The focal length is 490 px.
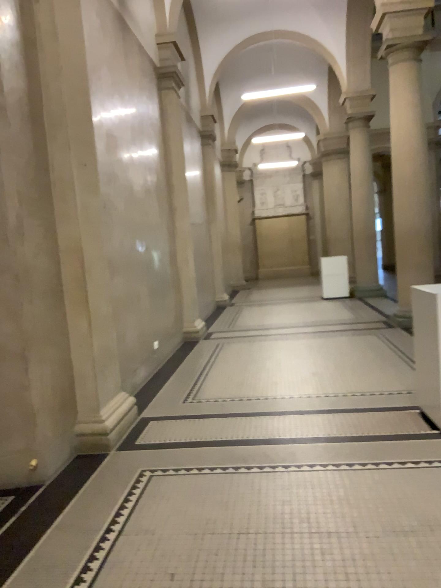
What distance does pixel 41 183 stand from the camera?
3443 mm

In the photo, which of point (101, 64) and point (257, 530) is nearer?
point (257, 530)

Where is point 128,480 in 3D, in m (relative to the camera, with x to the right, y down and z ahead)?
(-0.59, 1.20, 3.16)

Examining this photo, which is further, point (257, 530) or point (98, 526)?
point (98, 526)

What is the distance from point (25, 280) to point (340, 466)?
7.60ft

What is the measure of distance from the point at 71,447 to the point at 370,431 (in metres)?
2.18

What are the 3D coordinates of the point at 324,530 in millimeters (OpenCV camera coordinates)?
(501, 1165, 2418)

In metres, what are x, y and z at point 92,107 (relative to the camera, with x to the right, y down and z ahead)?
(-1.07, -1.52, 4.07)

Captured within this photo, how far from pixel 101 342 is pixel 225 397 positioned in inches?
54.0

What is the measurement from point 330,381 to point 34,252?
2991mm

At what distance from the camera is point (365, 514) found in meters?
2.53

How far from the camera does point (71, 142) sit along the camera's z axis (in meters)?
3.75

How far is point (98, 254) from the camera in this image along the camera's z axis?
3926 millimetres

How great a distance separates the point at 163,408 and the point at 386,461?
2108 mm

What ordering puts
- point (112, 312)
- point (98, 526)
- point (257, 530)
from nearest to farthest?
point (257, 530) < point (98, 526) < point (112, 312)

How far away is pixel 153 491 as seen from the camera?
2.97 m

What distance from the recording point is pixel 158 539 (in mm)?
2467

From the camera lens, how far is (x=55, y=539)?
8.34ft

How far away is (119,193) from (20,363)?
7.39 feet

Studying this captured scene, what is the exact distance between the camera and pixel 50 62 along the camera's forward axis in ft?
11.8

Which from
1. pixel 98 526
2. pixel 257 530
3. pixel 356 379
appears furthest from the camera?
pixel 356 379

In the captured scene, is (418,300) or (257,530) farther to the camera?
(418,300)

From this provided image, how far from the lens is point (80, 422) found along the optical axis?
3701 mm
